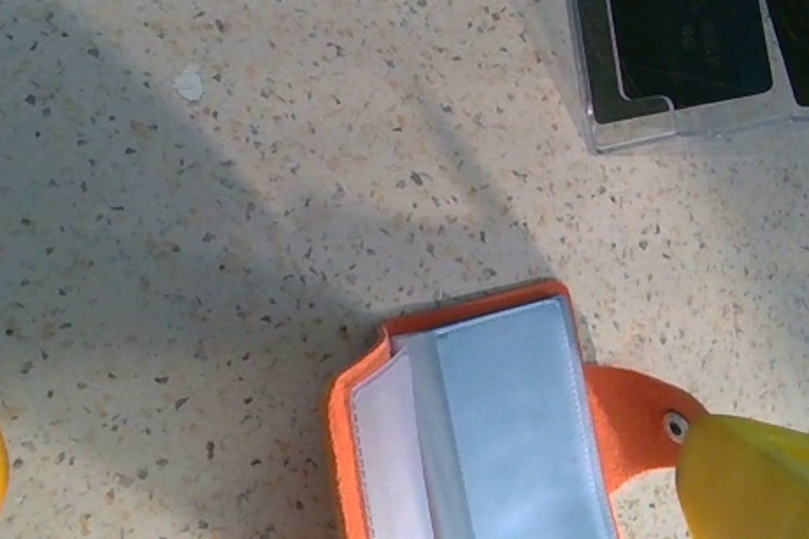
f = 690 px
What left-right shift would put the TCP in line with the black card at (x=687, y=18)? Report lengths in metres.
right: 0.112
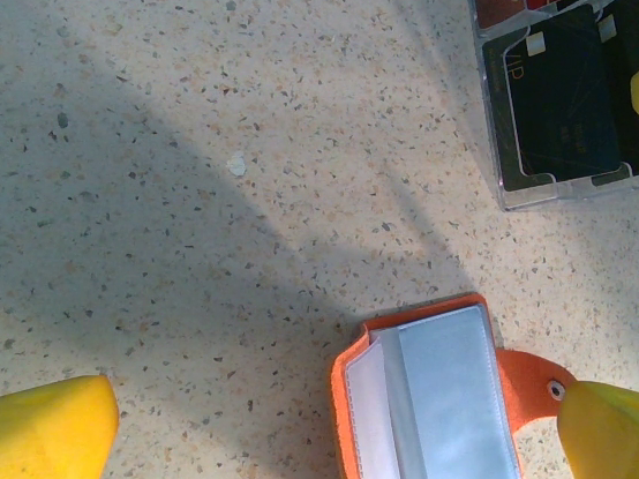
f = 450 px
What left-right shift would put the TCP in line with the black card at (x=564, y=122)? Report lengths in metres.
right: 0.113
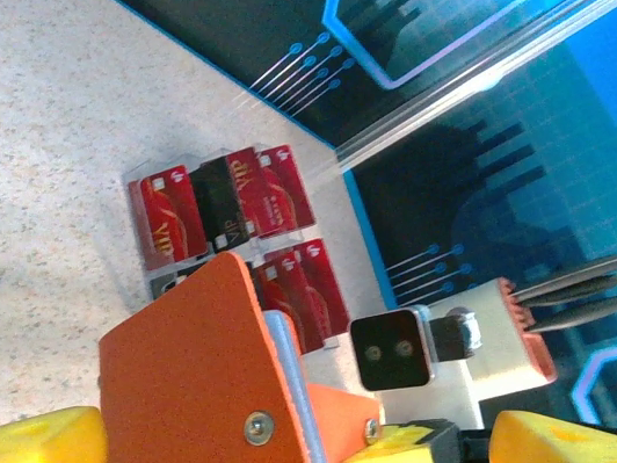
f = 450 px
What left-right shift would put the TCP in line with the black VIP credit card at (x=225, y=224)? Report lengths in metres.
left: 0.064
